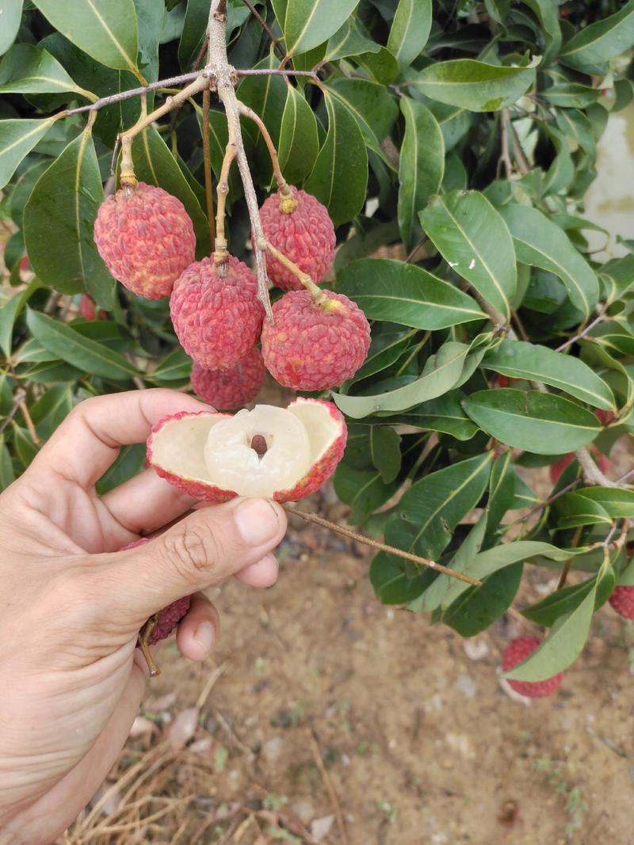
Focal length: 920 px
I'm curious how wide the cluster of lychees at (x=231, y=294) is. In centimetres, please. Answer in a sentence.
The physical width of the cluster of lychees at (x=231, y=294) comes out to 8.9 cm.
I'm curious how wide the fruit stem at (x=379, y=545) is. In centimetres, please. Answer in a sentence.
The physical width of the fruit stem at (x=379, y=545) comes out to 0.2 cm.
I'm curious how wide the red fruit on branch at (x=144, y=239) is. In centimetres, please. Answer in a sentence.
The physical width of the red fruit on branch at (x=144, y=239) comes out to 3.4 cm.
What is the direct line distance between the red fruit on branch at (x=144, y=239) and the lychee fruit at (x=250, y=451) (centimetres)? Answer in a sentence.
distance from the red fruit on branch at (x=144, y=239) to the lychee fruit at (x=250, y=451) is roughly 7.3 cm
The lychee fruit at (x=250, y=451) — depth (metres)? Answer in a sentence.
The lychee fruit at (x=250, y=451) lies at roughly 0.293 m from the camera.
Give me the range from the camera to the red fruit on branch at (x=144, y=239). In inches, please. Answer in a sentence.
The camera is separated from the red fruit on branch at (x=144, y=239) by 10.6 in.
